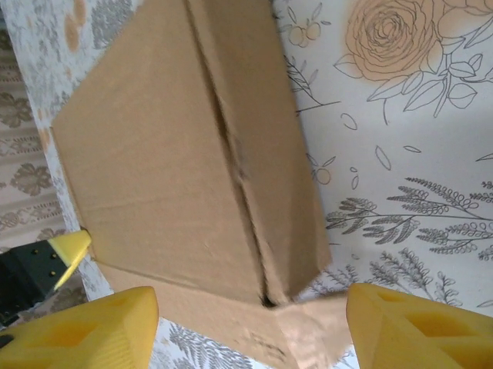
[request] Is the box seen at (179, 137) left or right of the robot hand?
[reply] left
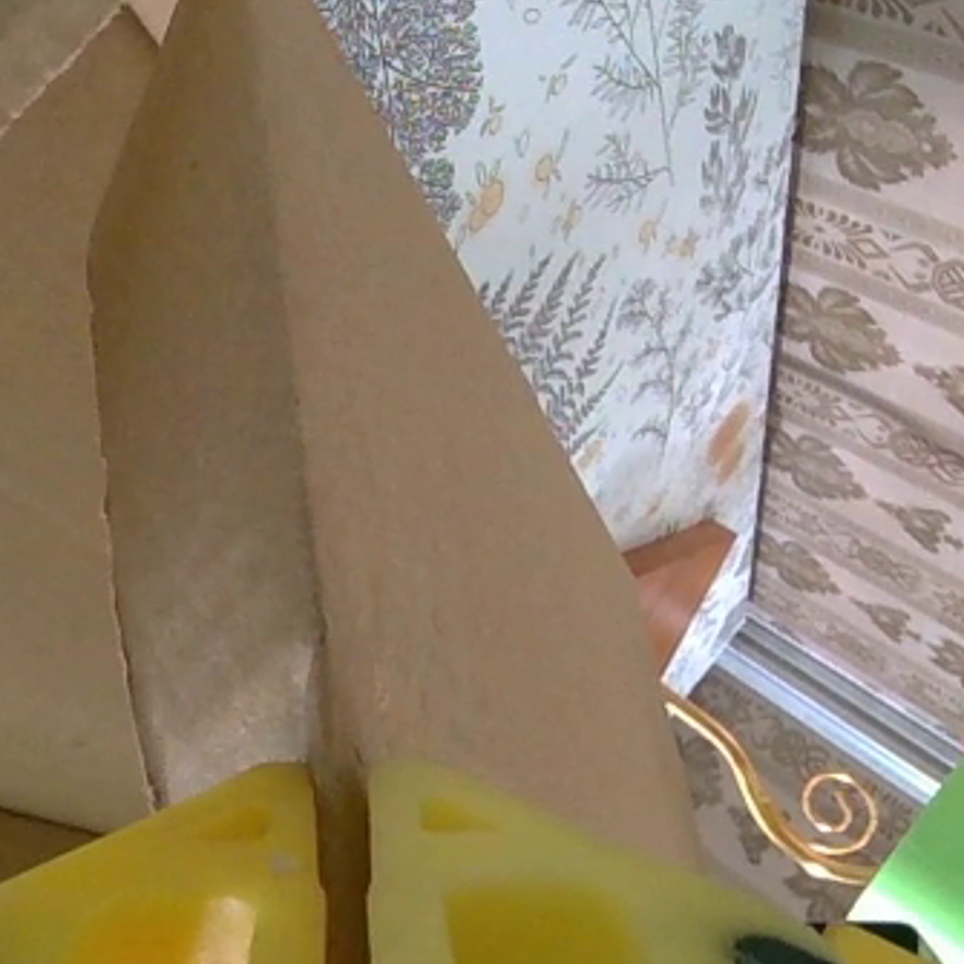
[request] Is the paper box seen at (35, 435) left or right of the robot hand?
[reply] left
